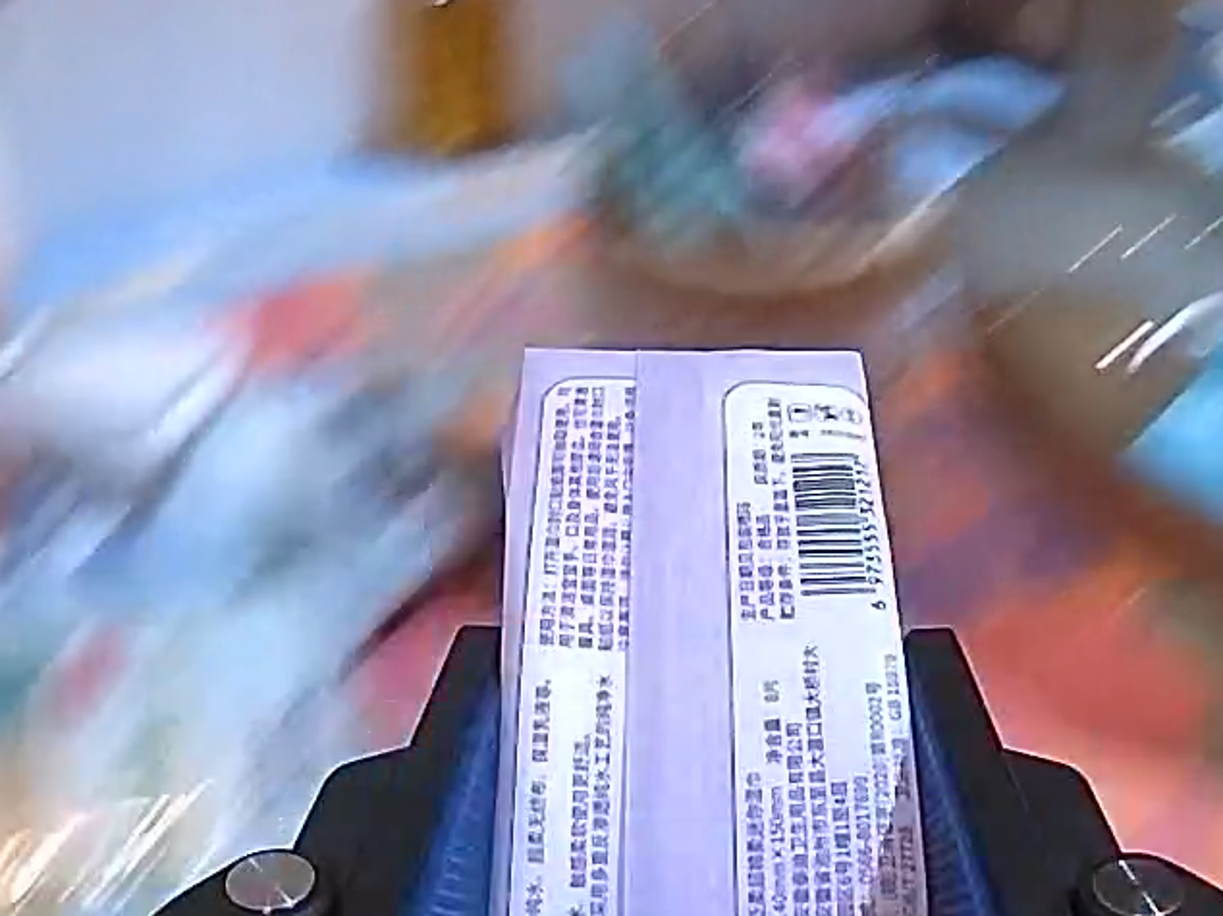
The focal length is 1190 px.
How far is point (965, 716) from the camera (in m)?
0.105
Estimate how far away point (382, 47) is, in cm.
56.1
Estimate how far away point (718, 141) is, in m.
0.292
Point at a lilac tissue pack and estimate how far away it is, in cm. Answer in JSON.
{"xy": [714, 847], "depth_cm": 9.9}
